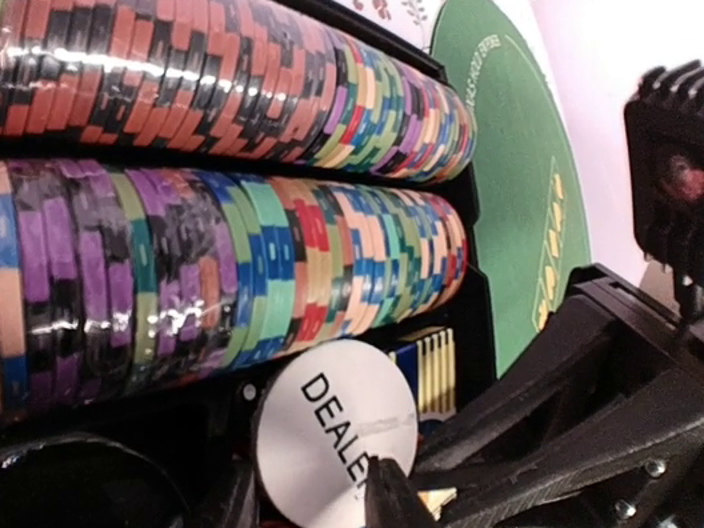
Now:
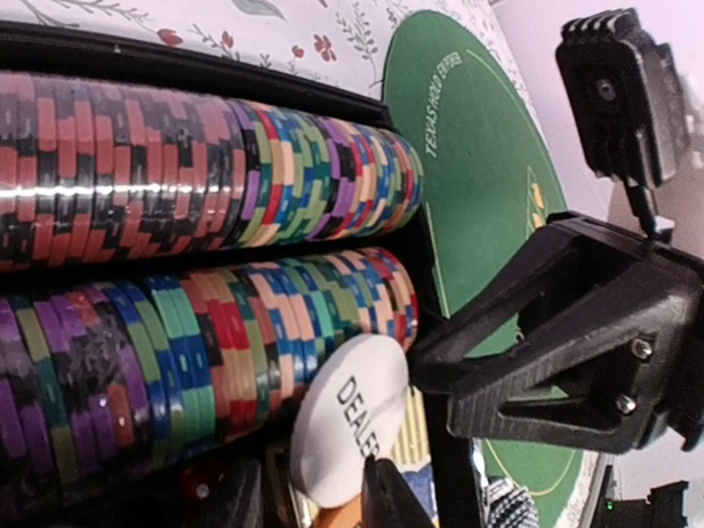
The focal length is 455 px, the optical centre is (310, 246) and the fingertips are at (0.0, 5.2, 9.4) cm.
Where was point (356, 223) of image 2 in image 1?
[416, 164]
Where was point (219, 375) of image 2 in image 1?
[301, 272]
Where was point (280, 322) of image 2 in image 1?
[359, 241]
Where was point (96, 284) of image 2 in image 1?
[183, 168]
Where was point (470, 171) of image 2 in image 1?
[501, 148]
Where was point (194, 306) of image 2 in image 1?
[282, 201]
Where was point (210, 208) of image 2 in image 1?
[299, 114]
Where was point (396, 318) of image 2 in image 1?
[449, 256]
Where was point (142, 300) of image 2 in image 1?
[232, 186]
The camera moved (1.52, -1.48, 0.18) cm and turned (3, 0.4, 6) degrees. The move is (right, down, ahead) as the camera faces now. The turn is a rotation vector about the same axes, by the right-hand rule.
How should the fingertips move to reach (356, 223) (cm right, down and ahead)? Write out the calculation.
In image 1: (416, 164)
Lens distortion: small
Corrected for the turn = (416, 164) rotated by (-3, -0.4, -6) degrees = (404, 178)
Shift in x = 404 - 356 = 48 px
Pixels from centre = 404 - 310 = 94 px
Depth = (focal length * move right - pixels from centre * move ahead) / shift = (455 * 1.52 - 94 * 0.18) / 48 = (691.6 - 16.92) / 48 = 674.68 / 48 = 14.1 cm
Right of the camera = (x - centre x) * depth / focal length = (356 - 310) * 14.1 / 455 = 1.4 cm
Down from the camera = (y - centre y) * depth / focal length = (223 - 246) * 14.1 / 455 = -0.7 cm
Offset = (right, down, depth) - fingertips = (1.4, -0.7, 14.1) - (0.0, 5.2, 9.4) = (1.4, -5.9, 4.7) cm
If I closed now, would that point be between the fingertips? no
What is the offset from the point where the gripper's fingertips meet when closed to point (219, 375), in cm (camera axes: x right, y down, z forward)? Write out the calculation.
In image 1: (301, 272)
Lens distortion: small
Corrected for the turn = (301, 272) rotated by (-3, -0.4, -6) degrees = (302, 297)
Shift in x = 302 - 219 = 83 px
Pixels from centre = 302 - 310 = -8 px
Depth = (focal length * move right - pixels from centre * move ahead) / shift = (455 * 1.52 - (-8) * 0.18) / 83 = (691.6 - (-1.44)) / 83 = 693.04 / 83 = 8.3 cm
Right of the camera = (x - centre x) * depth / focal length = (219 - 310) * 8.3 / 455 = -1.7 cm
Down from the camera = (y - centre y) * depth / focal length = (375 - 246) * 8.3 / 455 = 2.4 cm
Offset = (right, down, depth) - fingertips = (-1.7, 2.4, 8.3) - (0.0, 5.2, 9.4) = (-1.7, -2.8, -1.1) cm
If I closed now, would that point be between the fingertips? no
